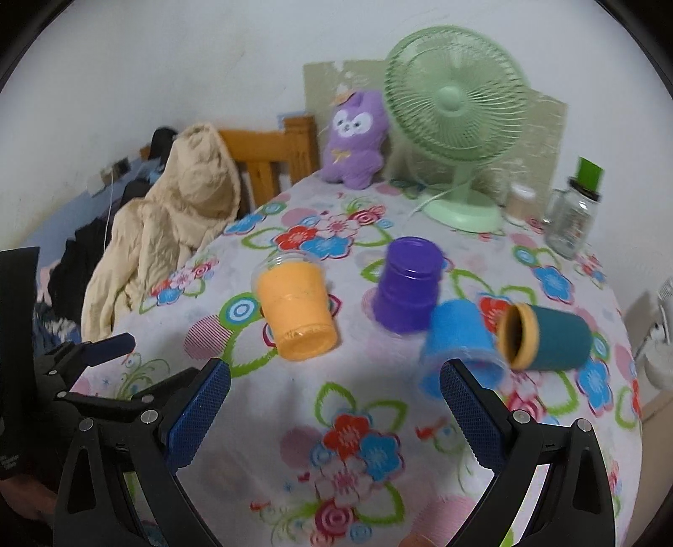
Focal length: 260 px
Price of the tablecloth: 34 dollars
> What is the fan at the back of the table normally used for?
It is used to blow air around and keep people cool.
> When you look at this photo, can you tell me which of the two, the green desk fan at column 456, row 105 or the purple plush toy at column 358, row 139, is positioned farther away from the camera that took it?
the purple plush toy
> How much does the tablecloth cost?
The tablecloth costs 34 dollars.
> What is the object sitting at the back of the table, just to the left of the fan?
It is a purple plush toy.
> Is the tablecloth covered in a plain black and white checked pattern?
No, the tablecloth has a colourful floral pattern on a pale background.
